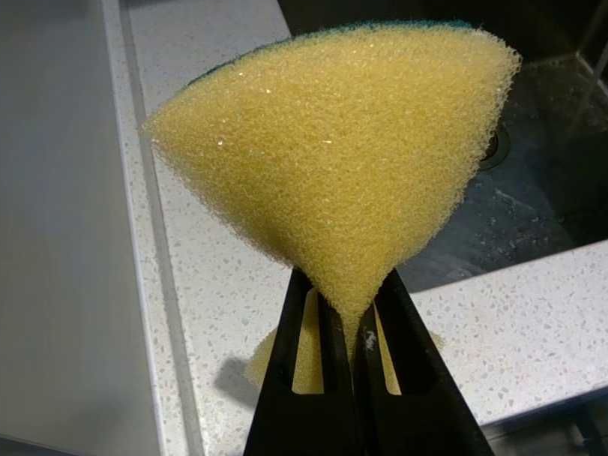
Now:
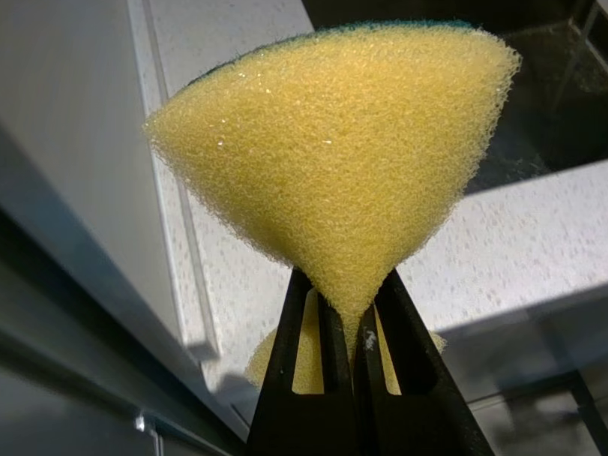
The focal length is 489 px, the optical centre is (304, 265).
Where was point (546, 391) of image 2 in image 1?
[550, 424]
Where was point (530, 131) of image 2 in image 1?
[537, 172]
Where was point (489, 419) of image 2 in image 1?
hidden
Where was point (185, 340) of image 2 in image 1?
out of view
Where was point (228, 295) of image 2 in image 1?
[217, 391]
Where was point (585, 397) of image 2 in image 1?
[591, 431]
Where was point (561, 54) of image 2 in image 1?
[569, 90]
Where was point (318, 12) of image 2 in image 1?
hidden
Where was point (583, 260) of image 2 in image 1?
[602, 352]
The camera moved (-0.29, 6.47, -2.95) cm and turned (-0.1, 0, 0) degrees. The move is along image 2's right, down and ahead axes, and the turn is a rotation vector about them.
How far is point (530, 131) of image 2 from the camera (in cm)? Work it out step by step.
In image 1: (537, 172)
Lens distortion: small
Without the rotation = (537, 172) rotated by (0.1, 0, 0) degrees = (537, 171)
Disparity in y = 171 - 131 = 40 px
Pixels from centre = 171 - 265 = -94 px
Depth = (focal length × move down - pixels from centre × move ahead) / disparity = (489 × 6.47 - (-94) × (-2.95)) / 40 = (3163.83 - 277.3) / 40 = 2886.53 / 40 = 72.2 cm
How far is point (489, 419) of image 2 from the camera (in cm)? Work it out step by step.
In image 1: hidden, so can't triangulate
Depth ≈ 113.8 cm
